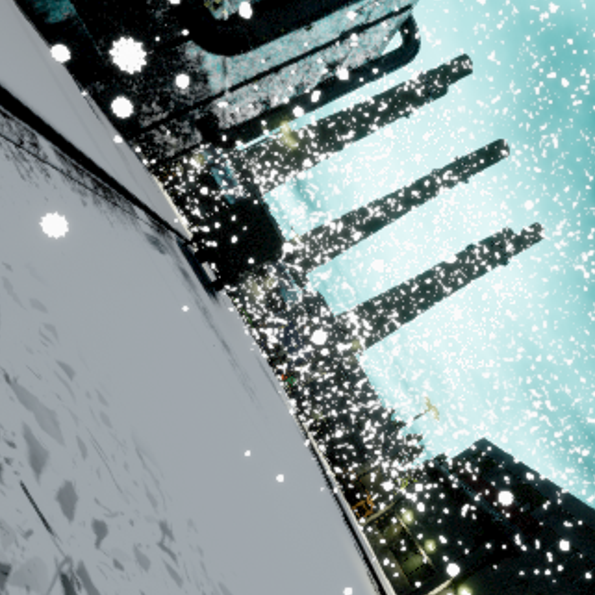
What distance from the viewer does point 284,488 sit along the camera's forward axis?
1183cm

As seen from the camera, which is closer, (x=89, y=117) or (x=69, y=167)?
(x=69, y=167)

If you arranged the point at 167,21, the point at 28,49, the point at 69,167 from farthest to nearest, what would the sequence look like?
the point at 167,21 → the point at 28,49 → the point at 69,167

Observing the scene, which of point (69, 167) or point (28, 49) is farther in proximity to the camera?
point (28, 49)

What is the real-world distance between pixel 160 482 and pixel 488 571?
2891cm

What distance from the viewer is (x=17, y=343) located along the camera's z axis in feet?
11.7

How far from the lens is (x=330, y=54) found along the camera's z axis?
1274 inches

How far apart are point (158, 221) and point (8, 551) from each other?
63.5ft

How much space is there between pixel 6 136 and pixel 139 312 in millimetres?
2420

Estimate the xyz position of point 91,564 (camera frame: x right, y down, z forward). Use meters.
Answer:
(-0.91, 1.22, 2.79)

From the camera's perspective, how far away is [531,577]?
26.0m

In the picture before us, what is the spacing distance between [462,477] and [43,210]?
121 ft

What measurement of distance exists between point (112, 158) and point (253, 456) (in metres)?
8.06

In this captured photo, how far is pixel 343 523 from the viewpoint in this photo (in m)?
26.1

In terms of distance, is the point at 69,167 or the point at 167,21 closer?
the point at 69,167

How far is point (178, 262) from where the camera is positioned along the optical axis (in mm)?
20771

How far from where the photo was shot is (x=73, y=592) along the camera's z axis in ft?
8.17

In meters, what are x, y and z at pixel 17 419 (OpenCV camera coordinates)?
(-1.27, 0.59, 3.00)

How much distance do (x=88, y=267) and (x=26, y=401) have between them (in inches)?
137

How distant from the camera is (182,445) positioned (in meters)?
5.78

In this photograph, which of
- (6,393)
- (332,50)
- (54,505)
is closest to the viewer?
(54,505)

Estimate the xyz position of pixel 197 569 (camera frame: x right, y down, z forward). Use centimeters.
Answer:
(-66, 187, 405)

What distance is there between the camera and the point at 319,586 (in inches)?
343
